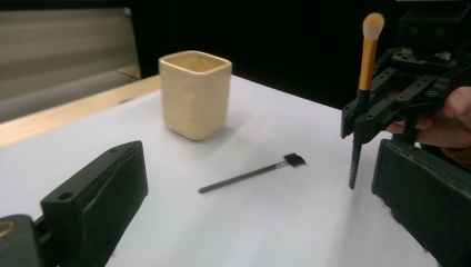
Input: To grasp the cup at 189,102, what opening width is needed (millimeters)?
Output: I'd estimate 96 mm.
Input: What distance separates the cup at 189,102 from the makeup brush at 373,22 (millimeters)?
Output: Close to 235 mm.
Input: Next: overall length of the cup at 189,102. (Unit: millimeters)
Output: Approximately 139 mm.
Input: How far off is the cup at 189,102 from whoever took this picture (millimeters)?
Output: It's roughly 324 mm from the lens.
